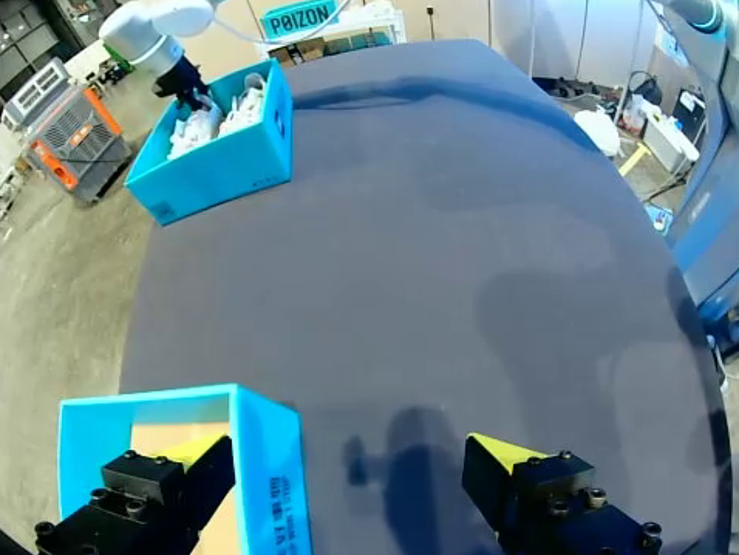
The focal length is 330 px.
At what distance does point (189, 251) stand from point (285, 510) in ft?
1.548

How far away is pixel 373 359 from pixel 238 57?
269.9 cm

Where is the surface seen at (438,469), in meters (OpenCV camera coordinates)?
(0.078, 0.204, 0.304)

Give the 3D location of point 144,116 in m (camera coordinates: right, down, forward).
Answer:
(-2.869, -2.238, 3.171)

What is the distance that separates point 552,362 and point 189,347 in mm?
504

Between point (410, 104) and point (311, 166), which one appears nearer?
point (311, 166)

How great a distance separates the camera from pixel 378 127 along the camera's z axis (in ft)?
2.065

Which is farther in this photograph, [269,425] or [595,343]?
[595,343]

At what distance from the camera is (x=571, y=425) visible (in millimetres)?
300

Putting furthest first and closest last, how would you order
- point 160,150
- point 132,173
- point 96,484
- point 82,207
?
point 82,207 → point 160,150 → point 132,173 → point 96,484

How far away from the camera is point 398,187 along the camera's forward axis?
0.525 m

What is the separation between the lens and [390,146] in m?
0.589

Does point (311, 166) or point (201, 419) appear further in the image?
point (311, 166)

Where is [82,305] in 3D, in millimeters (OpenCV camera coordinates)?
(-2015, 125, 1645)

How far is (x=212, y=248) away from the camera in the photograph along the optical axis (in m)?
0.527

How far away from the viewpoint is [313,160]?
1.974 ft

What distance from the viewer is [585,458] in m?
0.276

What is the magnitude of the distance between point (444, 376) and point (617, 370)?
239 mm

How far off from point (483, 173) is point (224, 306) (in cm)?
47.1

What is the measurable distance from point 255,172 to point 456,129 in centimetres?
39.5

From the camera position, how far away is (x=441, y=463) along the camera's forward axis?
308 mm

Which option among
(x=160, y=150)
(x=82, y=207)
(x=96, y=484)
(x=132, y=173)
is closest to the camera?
(x=96, y=484)

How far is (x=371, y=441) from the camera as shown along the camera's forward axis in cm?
33.2
